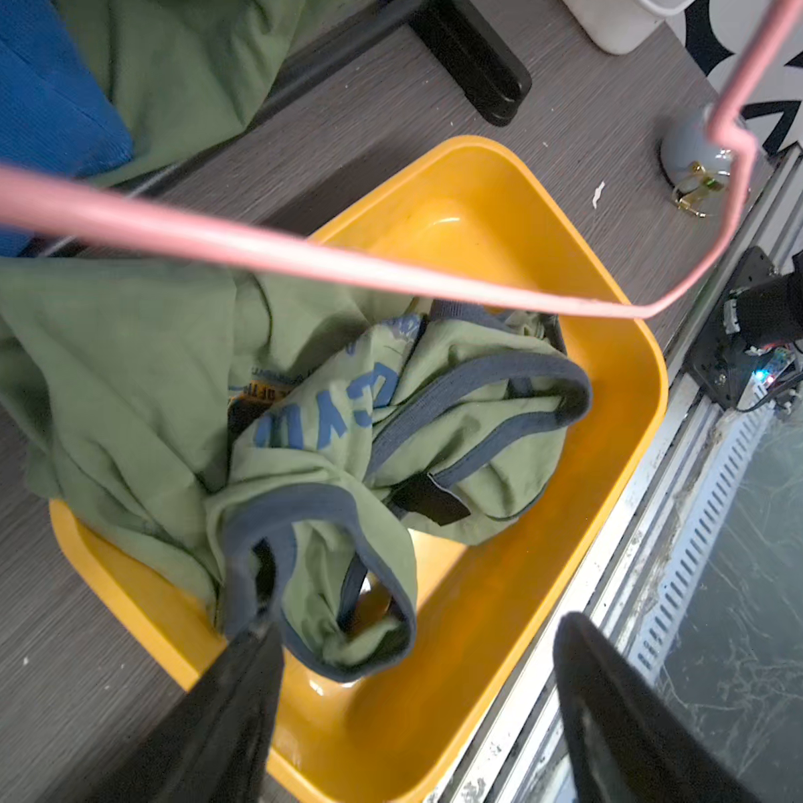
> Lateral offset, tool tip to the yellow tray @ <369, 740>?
2.4 cm to the left
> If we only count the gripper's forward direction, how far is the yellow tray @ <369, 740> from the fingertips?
8.3 cm
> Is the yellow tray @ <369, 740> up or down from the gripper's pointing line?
down
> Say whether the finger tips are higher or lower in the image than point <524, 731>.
higher
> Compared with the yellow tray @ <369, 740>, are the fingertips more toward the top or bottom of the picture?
top
